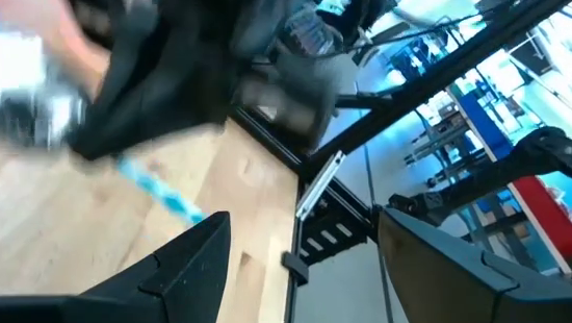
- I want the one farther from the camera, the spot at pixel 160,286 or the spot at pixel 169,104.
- the spot at pixel 169,104
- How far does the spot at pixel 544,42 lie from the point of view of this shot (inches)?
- 167.6 in
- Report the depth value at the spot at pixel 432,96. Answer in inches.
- 22.4 in
